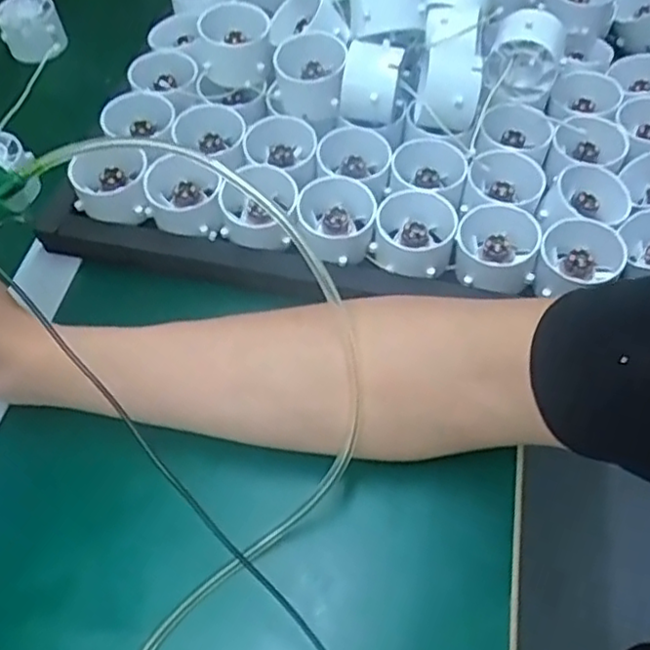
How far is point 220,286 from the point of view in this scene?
1.519 ft

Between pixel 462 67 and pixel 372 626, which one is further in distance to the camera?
pixel 462 67

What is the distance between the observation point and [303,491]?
0.369m

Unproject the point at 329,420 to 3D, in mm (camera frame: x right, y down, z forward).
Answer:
(2, 49, 353)

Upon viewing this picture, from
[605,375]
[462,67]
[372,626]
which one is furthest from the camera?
[462,67]

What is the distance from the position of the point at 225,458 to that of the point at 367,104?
9.71 inches

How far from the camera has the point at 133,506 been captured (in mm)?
375

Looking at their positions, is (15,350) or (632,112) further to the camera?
(632,112)

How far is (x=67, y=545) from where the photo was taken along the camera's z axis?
14.53 inches

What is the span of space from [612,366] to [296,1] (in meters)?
0.362

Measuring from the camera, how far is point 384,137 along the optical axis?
471 mm

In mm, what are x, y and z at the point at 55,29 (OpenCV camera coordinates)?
(-243, -266, 618)

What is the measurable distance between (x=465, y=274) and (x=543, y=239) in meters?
0.050

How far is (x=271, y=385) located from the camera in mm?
351

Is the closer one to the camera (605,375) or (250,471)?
(605,375)

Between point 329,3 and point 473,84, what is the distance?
0.137 m

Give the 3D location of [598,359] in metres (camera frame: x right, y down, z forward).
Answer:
(0.113, 0.014, 0.282)

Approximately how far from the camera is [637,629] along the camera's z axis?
520 mm

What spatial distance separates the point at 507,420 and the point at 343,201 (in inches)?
7.64

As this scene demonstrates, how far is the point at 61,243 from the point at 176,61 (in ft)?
0.536

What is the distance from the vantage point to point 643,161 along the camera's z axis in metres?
0.456

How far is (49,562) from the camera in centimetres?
36.5

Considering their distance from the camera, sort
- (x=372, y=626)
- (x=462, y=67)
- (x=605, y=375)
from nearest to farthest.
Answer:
1. (x=605, y=375)
2. (x=372, y=626)
3. (x=462, y=67)
